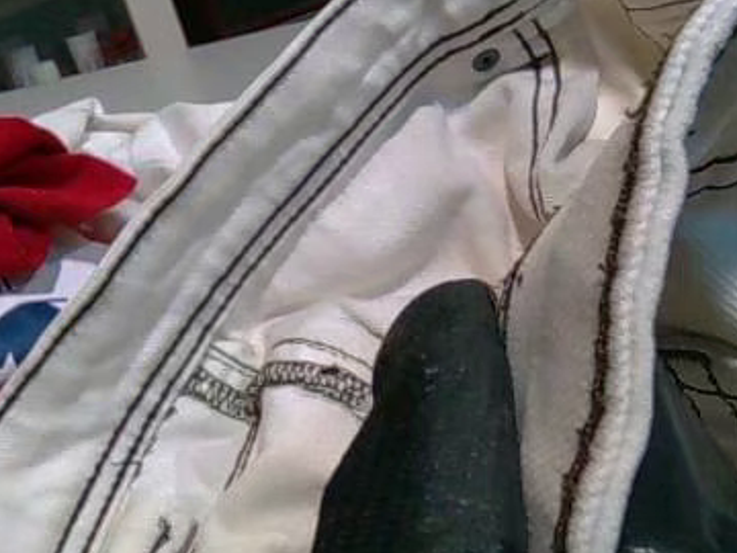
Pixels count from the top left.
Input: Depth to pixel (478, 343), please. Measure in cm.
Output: Roughly 7.4 centimetres
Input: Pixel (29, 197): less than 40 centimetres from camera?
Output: Yep
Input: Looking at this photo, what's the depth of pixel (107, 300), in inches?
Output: Roughly 7.5 inches
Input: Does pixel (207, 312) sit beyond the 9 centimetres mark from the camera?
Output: Yep
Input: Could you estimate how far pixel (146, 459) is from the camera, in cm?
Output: Roughly 19.4 centimetres
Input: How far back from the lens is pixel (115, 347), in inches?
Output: Roughly 7.8 inches
